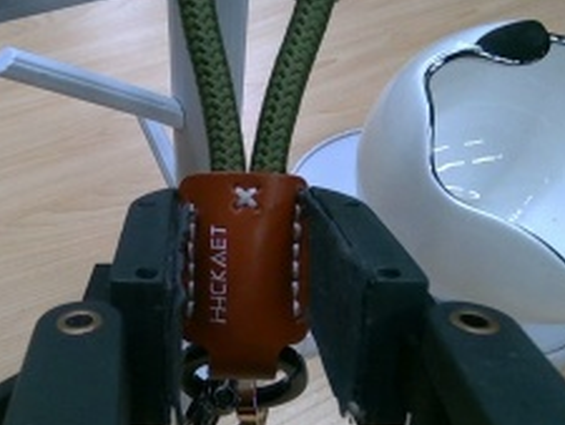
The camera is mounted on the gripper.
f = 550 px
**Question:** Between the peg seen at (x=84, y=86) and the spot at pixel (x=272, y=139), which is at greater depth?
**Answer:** the peg seen at (x=84, y=86)

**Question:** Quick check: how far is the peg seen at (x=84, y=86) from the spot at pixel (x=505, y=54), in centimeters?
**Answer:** 17.5 cm

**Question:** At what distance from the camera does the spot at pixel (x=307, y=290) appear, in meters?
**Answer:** 0.101 m

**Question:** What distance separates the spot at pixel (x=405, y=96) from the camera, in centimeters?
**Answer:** 22.8 cm

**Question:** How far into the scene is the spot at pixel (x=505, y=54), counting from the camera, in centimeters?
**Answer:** 23.3 cm

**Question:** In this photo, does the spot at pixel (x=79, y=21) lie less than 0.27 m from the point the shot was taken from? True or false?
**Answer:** false

